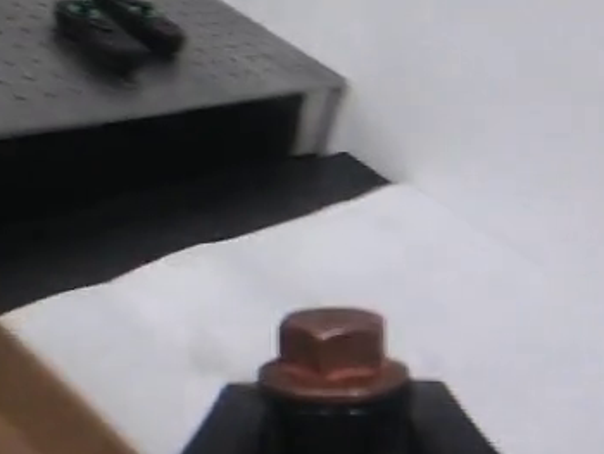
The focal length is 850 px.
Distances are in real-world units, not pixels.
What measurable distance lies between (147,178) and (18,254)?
115 millimetres

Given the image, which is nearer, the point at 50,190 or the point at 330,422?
the point at 330,422

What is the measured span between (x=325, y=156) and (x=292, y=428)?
0.546m

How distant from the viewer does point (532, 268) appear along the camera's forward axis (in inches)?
24.01

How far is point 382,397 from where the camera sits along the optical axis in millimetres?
105

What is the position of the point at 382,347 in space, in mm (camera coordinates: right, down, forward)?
(11, 16, 112)

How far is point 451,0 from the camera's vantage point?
0.622 m

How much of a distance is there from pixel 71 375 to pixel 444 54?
0.375 m

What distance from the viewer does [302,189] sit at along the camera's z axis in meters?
0.600

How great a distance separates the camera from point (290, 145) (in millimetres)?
661

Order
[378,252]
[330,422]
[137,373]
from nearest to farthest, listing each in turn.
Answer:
[330,422] < [137,373] < [378,252]

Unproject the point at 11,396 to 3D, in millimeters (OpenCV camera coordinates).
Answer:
(-126, 73, 378)

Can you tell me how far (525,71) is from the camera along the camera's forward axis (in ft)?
1.979

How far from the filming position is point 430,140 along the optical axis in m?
0.667

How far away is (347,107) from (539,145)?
0.166 m

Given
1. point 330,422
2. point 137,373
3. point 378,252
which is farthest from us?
point 378,252

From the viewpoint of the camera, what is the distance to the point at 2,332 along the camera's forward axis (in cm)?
37.4

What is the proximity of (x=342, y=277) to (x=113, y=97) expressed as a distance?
180 millimetres

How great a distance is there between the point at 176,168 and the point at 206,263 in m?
0.098

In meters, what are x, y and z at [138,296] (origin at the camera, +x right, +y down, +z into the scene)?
(-0.088, 0.037, 0.462)

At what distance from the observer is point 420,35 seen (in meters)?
0.646

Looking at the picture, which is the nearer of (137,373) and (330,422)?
(330,422)

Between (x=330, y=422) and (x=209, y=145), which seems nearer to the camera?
(x=330, y=422)
